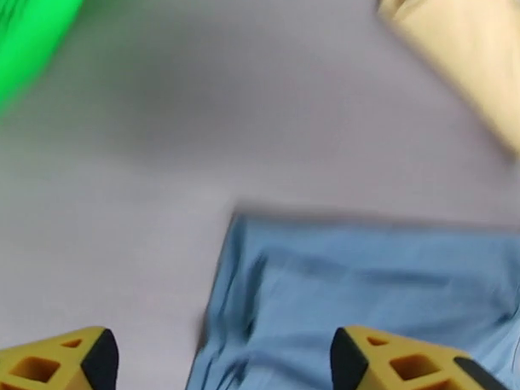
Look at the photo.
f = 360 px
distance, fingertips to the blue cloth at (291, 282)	12.5 cm
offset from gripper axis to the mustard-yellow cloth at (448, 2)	18.7 cm right / 11.4 cm up
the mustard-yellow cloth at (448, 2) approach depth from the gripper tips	18.8 cm
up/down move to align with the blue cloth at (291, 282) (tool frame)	6.5 cm down
